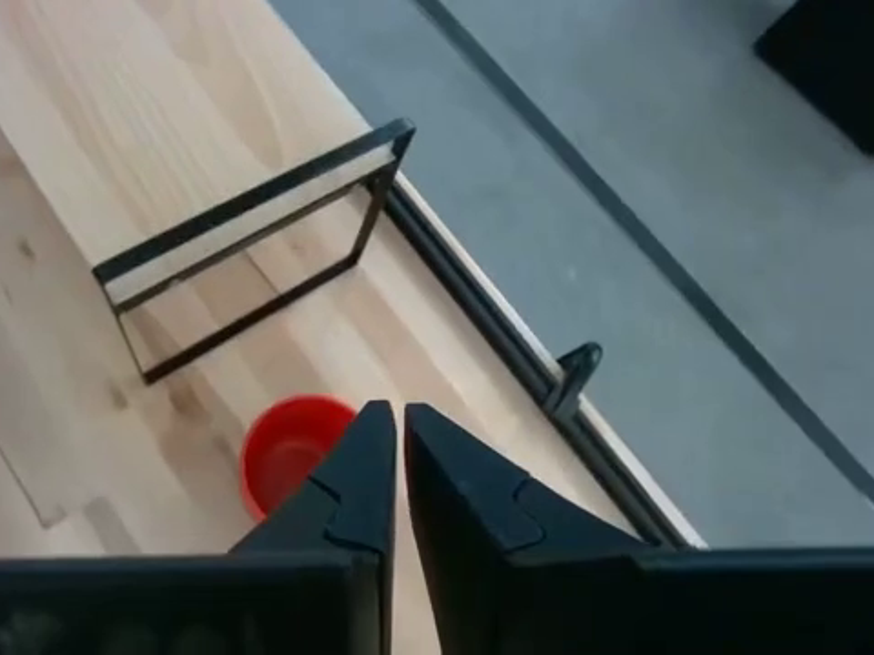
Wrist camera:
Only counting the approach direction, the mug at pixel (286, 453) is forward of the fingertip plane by 0.26 m.
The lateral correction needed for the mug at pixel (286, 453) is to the left.
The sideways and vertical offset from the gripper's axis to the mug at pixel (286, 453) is 0.06 m to the left and 0.17 m down.
